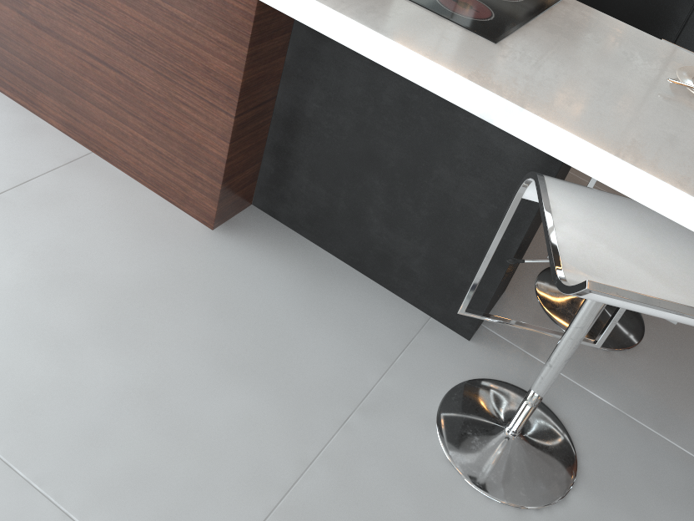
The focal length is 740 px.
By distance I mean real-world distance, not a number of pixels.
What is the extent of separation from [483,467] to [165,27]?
128cm

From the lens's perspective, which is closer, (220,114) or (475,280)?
(475,280)

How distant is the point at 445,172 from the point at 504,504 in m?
0.76

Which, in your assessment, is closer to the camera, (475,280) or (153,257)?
(475,280)

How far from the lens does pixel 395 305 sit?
2.02 metres

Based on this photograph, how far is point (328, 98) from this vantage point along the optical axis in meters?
1.85

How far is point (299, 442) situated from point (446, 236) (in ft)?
2.04

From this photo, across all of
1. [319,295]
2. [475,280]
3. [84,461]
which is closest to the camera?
[84,461]

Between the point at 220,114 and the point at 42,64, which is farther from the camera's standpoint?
the point at 42,64

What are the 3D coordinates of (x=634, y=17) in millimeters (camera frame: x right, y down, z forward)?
(1057, -890, 2621)

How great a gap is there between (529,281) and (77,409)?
1.33m

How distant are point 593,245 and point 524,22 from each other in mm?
674

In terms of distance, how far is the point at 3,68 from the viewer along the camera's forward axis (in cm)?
220

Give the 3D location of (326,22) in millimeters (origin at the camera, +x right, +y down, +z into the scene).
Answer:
(-43, -495, 1509)

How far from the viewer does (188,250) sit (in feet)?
6.46

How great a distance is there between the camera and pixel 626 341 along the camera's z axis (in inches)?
84.2

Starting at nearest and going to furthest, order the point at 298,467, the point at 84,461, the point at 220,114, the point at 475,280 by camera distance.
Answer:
1. the point at 84,461
2. the point at 298,467
3. the point at 475,280
4. the point at 220,114

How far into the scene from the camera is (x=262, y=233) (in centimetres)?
209

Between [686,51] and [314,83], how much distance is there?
1.03 m

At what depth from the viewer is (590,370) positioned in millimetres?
2024

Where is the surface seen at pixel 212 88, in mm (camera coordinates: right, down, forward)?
(-332, -425, 1803)

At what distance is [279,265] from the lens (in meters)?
2.01

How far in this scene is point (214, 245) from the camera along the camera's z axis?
6.58 feet
